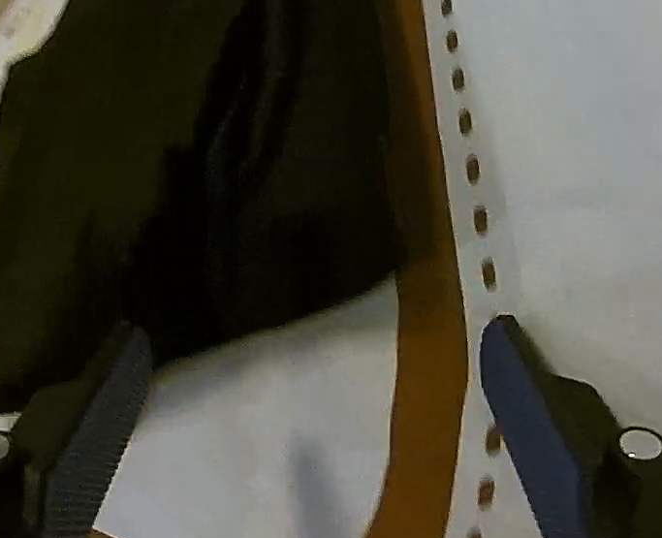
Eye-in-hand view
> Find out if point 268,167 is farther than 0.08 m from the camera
Yes
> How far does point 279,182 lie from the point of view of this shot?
The distance from the camera to point 279,182 is 0.127 m.
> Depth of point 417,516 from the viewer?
Point 417,516 sits 0.124 m from the camera.
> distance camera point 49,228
Measured from the camera, point 49,228 is 0.215 m away.
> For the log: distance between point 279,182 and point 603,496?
The segment joining point 279,182 and point 603,496 has a length of 0.089 m.
